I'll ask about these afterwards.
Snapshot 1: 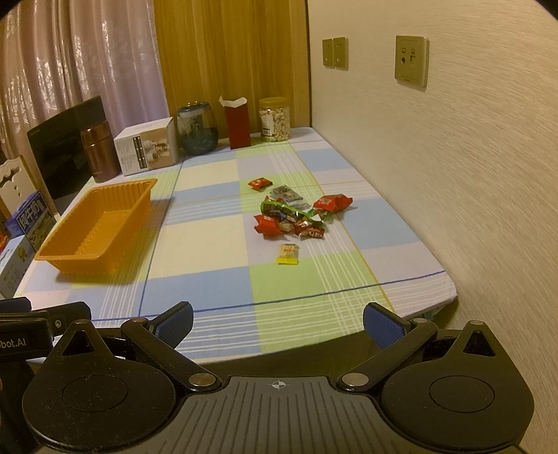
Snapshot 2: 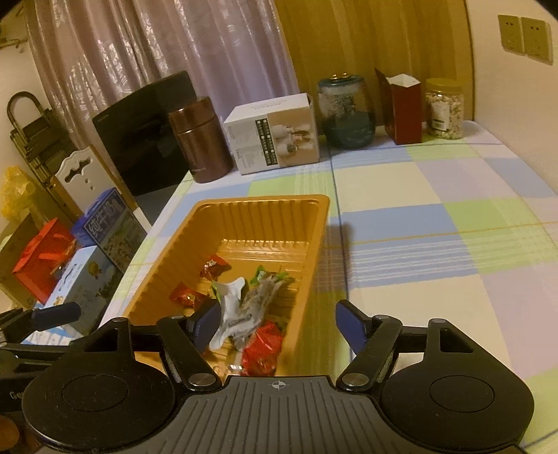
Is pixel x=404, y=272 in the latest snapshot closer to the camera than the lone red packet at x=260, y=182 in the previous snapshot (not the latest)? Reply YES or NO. YES
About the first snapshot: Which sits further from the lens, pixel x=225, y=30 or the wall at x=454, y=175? pixel x=225, y=30
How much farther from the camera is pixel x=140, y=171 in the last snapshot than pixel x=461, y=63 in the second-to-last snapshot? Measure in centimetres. 64.2
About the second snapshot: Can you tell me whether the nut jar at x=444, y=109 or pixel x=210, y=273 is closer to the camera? pixel x=210, y=273
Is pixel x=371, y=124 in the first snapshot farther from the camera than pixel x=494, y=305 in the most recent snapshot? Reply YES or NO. YES
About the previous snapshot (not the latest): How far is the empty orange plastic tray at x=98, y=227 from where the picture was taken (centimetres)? 52.2
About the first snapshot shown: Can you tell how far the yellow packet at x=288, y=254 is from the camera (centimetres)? 39.8
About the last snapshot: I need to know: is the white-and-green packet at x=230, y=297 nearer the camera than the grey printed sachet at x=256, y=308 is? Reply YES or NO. NO
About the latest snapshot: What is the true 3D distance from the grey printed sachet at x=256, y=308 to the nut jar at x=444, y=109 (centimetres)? 57.9
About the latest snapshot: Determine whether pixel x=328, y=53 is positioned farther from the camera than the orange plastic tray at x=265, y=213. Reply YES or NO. YES
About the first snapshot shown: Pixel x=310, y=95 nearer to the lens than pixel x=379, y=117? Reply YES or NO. NO
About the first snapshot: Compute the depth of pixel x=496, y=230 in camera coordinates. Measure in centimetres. 23.8
